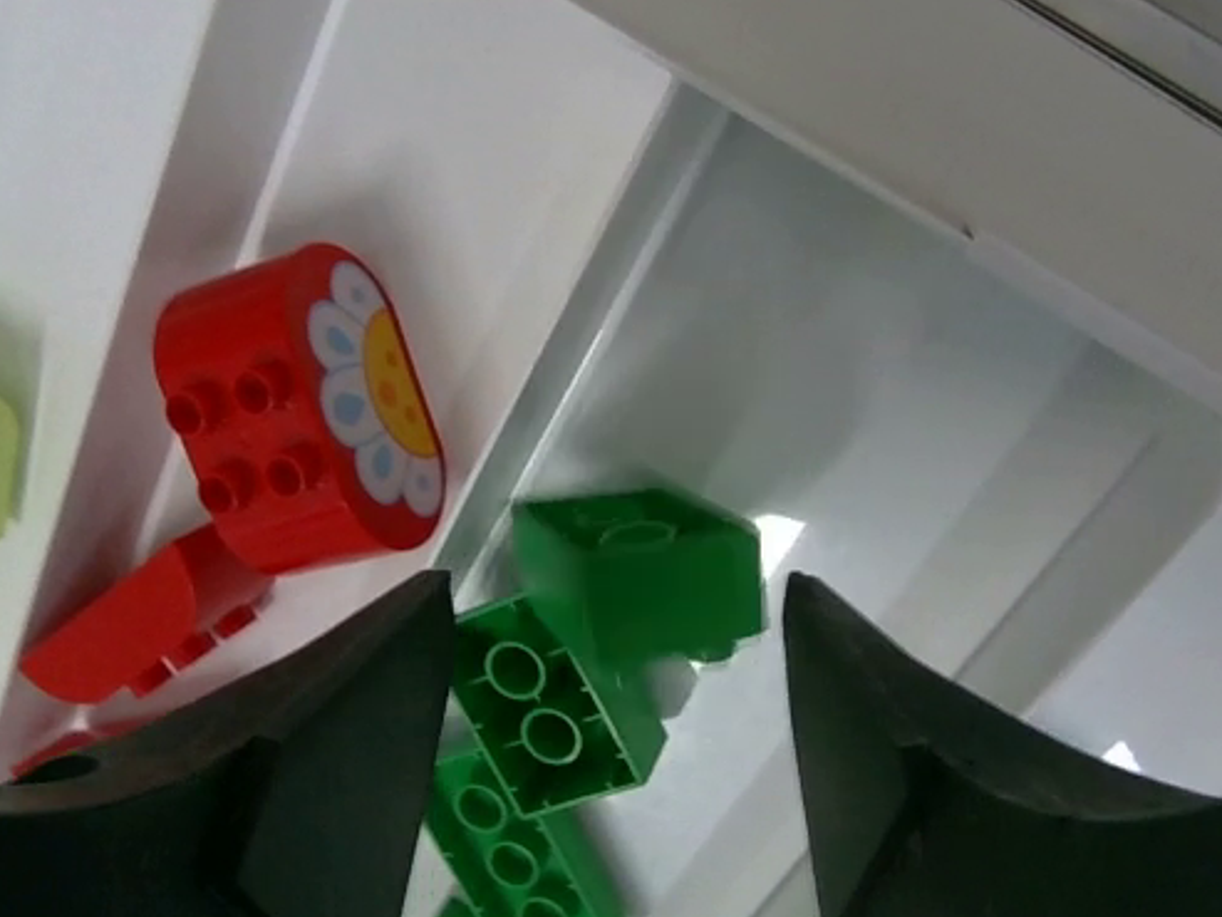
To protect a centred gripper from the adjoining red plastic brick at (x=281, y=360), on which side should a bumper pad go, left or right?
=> left
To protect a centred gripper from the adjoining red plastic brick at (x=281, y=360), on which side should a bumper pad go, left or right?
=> left
